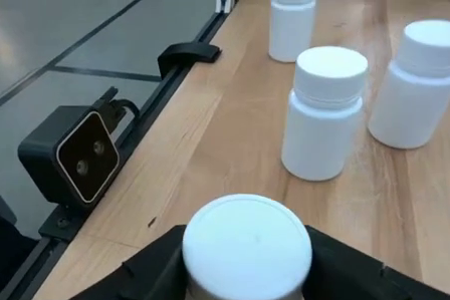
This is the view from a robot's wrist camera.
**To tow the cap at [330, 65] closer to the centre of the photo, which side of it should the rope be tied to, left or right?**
left

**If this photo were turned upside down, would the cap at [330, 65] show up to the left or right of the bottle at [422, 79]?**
right

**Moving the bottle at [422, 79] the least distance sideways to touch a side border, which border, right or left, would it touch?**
right

